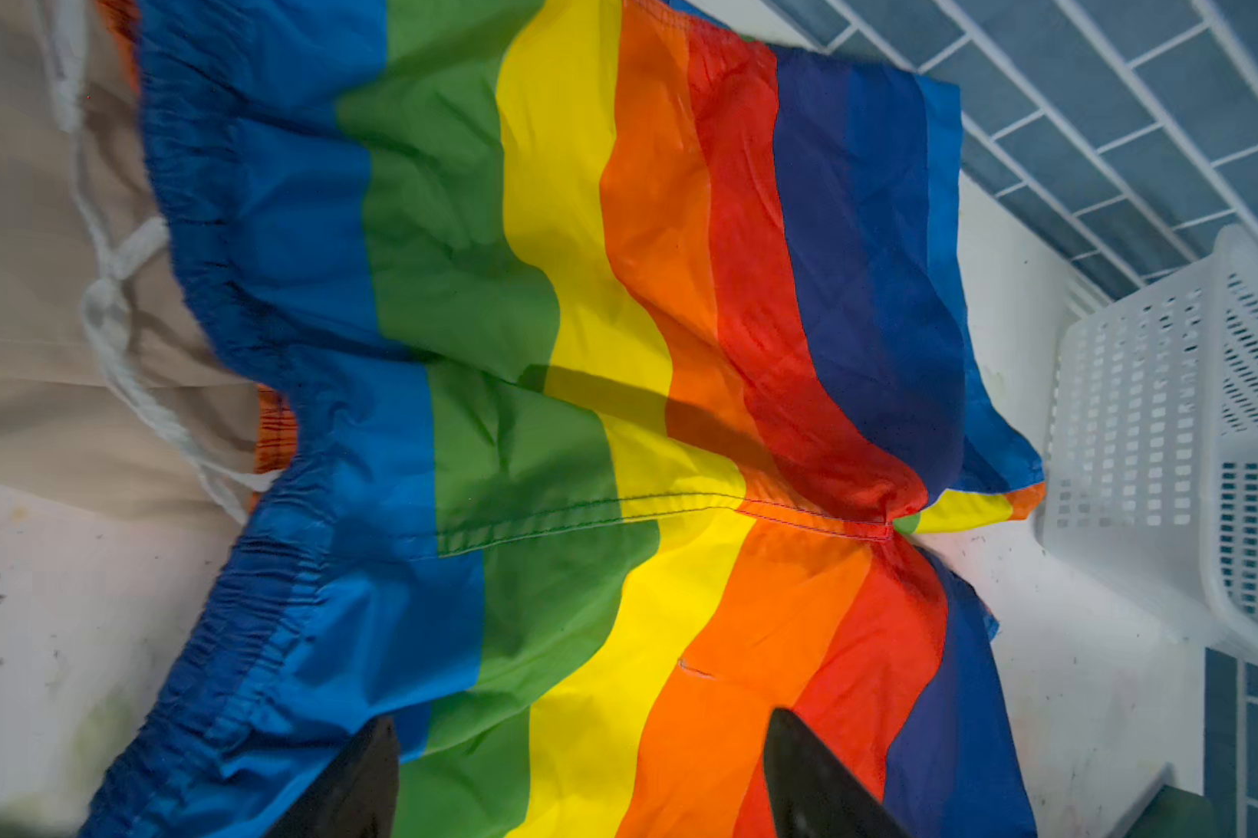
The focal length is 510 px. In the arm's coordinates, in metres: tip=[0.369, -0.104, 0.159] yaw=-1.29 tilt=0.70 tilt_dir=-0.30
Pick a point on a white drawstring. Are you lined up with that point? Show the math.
White drawstring: pixel (115, 307)
Spot straight below the gripper: (469, 627)
Error right in the picture ~ -0.105 m
Error up in the picture ~ 0.094 m
Picture right, in the arm's axes = (cos(yaw), sin(yaw)) = (cos(-1.29), sin(-1.29)) = (0.277, -0.961)
Picture up, in the arm's axes = (-sin(yaw), cos(yaw)) = (0.961, 0.277)
Move = error right * picture right + error up * picture up = -0.105 * (0.277, -0.961) + 0.094 * (0.961, 0.277) = (0.061, 0.127) m
Goal = tip + move = (0.369, -0.104) + (0.061, 0.127) = (0.430, 0.023) m
Distance to move = sqrt(0.061**2 + 0.127**2) = 0.141 m
Lined up (within 0.02 m)? 0.141 >= 0.02, so no
